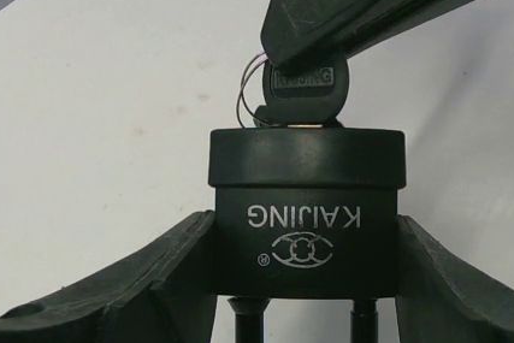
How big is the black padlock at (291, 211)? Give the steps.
Real span ~ 5.1 cm
Edge pixels: (216, 211), (397, 213)
Apparent span = sqrt((397 - 216)**2 + (213 - 211)**2) = 181 px
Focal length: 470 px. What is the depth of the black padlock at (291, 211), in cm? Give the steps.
Distance = focal length * real span / apparent span = 470 * 5.1 / 181 = 13.2 cm
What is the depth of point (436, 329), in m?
0.089
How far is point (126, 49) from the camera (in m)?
0.357
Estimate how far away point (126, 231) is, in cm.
26.2
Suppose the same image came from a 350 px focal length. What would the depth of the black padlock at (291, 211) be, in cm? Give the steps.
Distance = focal length * real span / apparent span = 350 * 5.1 / 181 = 9.9 cm
